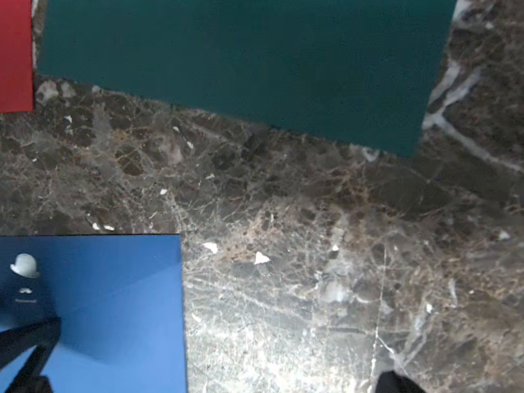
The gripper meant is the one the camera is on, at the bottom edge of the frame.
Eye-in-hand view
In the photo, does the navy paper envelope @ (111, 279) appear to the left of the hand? Yep
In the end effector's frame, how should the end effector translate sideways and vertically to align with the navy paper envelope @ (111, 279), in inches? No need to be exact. The gripper should go 3 inches to the left and 2 inches down.
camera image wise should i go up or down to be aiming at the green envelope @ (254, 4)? Direction: up.
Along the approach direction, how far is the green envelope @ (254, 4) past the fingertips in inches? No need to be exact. 5 inches or so.
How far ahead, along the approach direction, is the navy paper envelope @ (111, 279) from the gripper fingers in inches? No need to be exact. 4 inches.
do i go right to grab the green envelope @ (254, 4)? Yep
